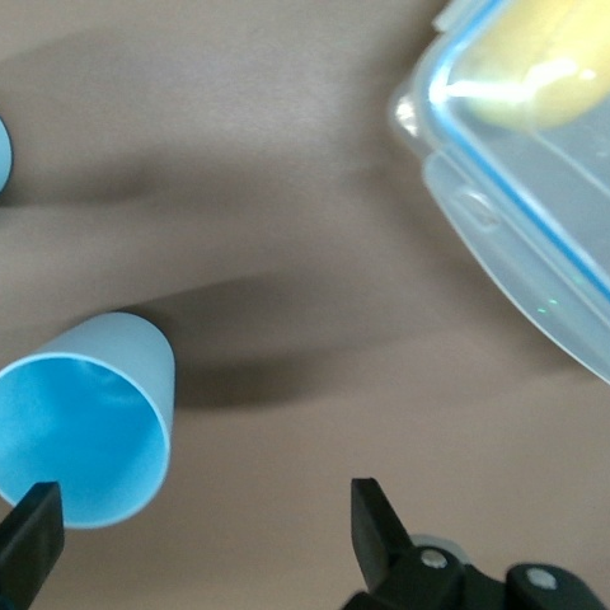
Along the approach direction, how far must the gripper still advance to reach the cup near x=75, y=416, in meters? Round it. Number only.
0.09
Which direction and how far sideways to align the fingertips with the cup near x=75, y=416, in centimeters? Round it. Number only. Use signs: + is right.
-7
